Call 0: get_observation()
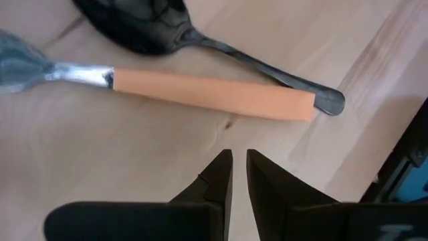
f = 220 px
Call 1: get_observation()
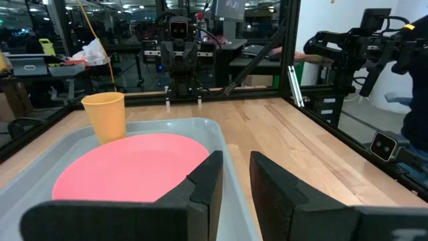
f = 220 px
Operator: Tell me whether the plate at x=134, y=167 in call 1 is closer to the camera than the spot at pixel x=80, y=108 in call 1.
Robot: yes
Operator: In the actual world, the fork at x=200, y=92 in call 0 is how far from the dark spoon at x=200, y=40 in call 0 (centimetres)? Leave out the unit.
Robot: 2.8
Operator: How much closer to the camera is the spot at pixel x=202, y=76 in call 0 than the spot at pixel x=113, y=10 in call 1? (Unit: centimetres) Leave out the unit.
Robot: 289.7
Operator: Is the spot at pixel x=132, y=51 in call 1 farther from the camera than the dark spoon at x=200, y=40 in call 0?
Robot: yes
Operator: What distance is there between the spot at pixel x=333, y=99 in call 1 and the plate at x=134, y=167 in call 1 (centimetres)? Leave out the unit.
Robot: 73.0
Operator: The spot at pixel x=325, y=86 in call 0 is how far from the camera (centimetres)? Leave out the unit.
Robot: 15.1
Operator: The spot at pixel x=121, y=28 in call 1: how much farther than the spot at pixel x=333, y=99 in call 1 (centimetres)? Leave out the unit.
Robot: 231.8
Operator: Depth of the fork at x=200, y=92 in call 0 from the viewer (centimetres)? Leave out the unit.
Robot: 10.6
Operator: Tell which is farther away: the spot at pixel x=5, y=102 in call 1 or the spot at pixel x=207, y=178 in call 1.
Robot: spot at pixel x=5, y=102 in call 1
